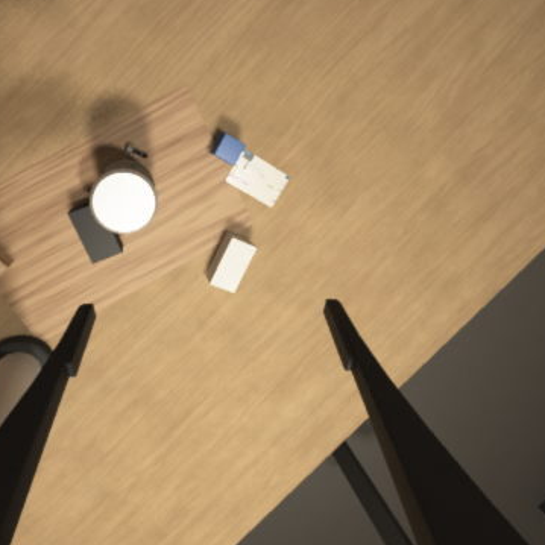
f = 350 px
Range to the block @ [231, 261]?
About 51.7 centimeters from the camera.

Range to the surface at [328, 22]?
About 46.0 centimeters from the camera.

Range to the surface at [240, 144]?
About 45.3 centimeters from the camera.

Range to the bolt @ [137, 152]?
About 42.8 centimeters from the camera.

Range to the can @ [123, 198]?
About 35.4 centimeters from the camera.

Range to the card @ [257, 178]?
About 51.3 centimeters from the camera.

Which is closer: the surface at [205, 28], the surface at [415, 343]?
The surface at [205, 28], by the look of it.

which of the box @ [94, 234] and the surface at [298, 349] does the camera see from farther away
That's the surface at [298, 349].

